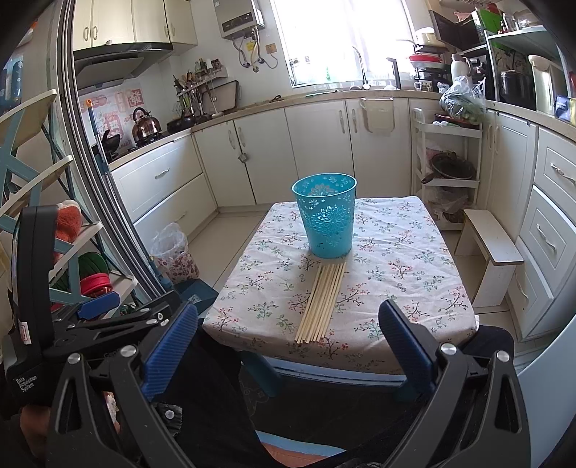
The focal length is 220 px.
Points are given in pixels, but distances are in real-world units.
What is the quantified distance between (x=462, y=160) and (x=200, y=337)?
1422mm

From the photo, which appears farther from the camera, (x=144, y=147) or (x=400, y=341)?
(x=144, y=147)

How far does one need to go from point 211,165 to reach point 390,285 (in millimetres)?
1550

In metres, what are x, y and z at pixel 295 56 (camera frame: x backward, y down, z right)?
(-1.412, -1.475, 0.059)

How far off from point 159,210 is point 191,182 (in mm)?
363

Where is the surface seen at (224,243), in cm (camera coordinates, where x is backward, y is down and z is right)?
(-146.8, 6.0, -42.9)

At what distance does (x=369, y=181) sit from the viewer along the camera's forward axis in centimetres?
131.4

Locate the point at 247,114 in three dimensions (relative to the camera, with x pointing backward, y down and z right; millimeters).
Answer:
(-1278, -772, -259)

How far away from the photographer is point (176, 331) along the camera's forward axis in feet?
0.273

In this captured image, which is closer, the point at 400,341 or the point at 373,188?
the point at 400,341

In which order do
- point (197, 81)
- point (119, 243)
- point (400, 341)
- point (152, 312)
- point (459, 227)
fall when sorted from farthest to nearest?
point (197, 81), point (459, 227), point (119, 243), point (152, 312), point (400, 341)

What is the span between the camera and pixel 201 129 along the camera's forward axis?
1417 millimetres

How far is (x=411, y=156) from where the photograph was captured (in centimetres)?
112.1

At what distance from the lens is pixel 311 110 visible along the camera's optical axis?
45.87 inches

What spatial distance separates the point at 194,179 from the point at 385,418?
175.4 cm

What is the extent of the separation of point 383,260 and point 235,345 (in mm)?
348

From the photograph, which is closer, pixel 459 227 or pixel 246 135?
pixel 459 227

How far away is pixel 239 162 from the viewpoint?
150.3 cm

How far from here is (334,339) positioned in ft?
1.032

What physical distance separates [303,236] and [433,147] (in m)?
0.992

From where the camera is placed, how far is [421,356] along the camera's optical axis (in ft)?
0.219

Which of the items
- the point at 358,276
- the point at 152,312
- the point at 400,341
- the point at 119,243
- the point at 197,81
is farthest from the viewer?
the point at 197,81

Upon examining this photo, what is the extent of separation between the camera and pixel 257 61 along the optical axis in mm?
1460
